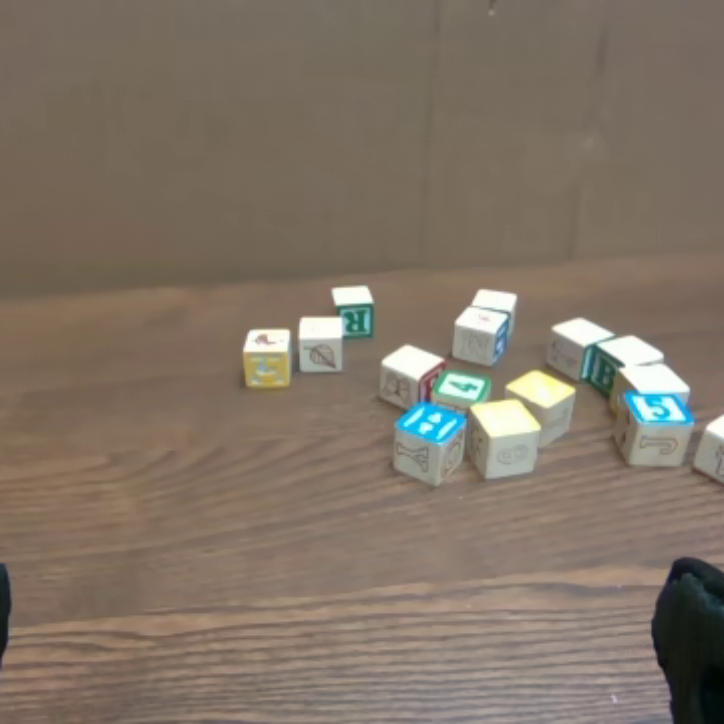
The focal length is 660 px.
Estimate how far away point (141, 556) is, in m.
0.326
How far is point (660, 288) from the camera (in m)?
0.573
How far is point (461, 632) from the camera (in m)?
0.281
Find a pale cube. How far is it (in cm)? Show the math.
Position in the image: (548, 395)
Edges: (527, 372), (566, 430)
Apparent size = √((566 − 527)² + (430 − 372)²) = 70 px
Actual size ≈ 4.1 cm
Distance = focal length × actual size / apparent size = 660 × 4.1 / 70 = 38.7 cm
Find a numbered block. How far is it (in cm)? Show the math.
Position in the image: (501, 423)
Edges: (504, 401), (504, 475)
Apparent size = 475 − 401 = 74 px
Actual size ≈ 4.2 cm
Distance = focal length × actual size / apparent size = 660 × 4.2 / 74 = 37.5 cm
